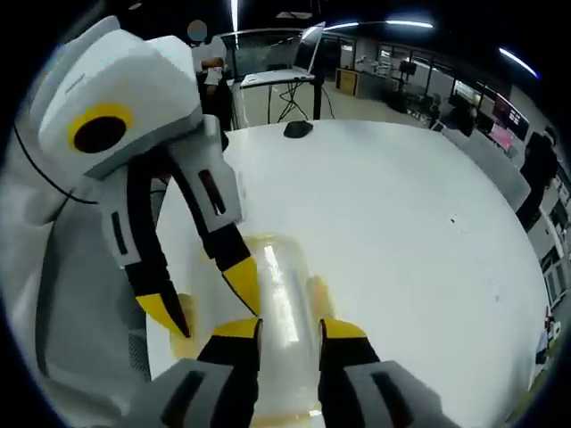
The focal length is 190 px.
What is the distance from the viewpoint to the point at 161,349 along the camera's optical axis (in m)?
0.168

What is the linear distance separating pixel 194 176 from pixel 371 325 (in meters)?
0.238

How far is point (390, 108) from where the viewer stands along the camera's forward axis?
3164mm

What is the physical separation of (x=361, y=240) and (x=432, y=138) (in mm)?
725

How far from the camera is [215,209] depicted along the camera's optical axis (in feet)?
0.339

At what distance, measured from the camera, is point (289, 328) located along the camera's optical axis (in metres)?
0.197

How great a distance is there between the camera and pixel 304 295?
222 millimetres

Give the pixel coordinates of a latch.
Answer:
(183, 343)

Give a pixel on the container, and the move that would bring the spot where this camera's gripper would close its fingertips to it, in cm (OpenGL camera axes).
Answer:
[281, 294], offset (-1.7, -2.8, -9.6)

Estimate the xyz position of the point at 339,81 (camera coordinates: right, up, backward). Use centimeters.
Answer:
(125.5, 344.7, -330.5)

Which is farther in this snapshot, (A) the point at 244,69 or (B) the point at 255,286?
(A) the point at 244,69

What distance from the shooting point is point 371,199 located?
0.323 meters

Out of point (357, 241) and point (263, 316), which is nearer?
point (263, 316)

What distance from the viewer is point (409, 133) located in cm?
55.8

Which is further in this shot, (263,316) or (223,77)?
(223,77)

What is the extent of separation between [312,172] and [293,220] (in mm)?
135

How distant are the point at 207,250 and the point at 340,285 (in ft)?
0.588

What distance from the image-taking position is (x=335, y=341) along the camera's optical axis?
8.2 cm

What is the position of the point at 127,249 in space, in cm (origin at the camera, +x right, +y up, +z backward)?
(-10.1, -1.4, -8.7)
